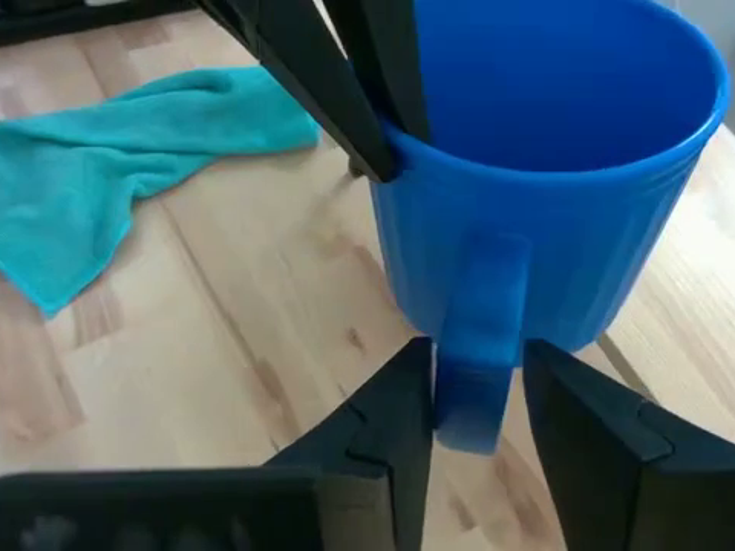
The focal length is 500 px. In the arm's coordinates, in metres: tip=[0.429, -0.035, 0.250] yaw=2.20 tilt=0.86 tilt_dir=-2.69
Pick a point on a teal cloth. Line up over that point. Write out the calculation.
Teal cloth: pixel (55, 169)
Spot straight below the gripper: (491, 358)
Offset right in the image ≈ -0.251 m
Offset up in the image ≈ 0.197 m
Image right, in the arm's axes = (cos(yaw), sin(yaw)) = (cos(2.20), sin(2.20)) = (-0.589, 0.808)
Image up, in the arm's axes = (-sin(yaw), cos(yaw)) = (-0.808, -0.589)
Move = offset right × image right + offset up × image up = -0.251 × (-0.589, 0.808) + 0.197 × (-0.808, -0.589) = (-0.011, -0.319) m
Target = tip + move = (0.429, -0.035) + (-0.011, -0.319) = (0.418, -0.354) m
Length of the move = √((-0.011)² + (-0.319)²) = 0.319 m
Lined up already (within 0.02 m)? 0.319 ≥ 0.02, so no
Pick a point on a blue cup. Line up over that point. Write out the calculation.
Blue cup: pixel (579, 89)
Spot straight below the gripper: (491, 358)
Offset right in the image ≈ 0.028 m
Offset up in the image ≈ 0.081 m
Image right, in the arm's axes = (cos(yaw), sin(yaw)) = (cos(2.20), sin(2.20)) = (-0.589, 0.808)
Image up, in the arm's axes = (-sin(yaw), cos(yaw)) = (-0.808, -0.589)
Move = offset right × image right + offset up × image up = 0.028 × (-0.589, 0.808) + 0.081 × (-0.808, -0.589) = (-0.082, -0.025) m
Target = tip + move = (0.429, -0.035) + (-0.082, -0.025) = (0.347, -0.060) m
Length of the move = √((-0.082)² + (-0.025)²) = 0.086 m
Lined up already (within 0.02 m)? 0.086 ≥ 0.02, so no
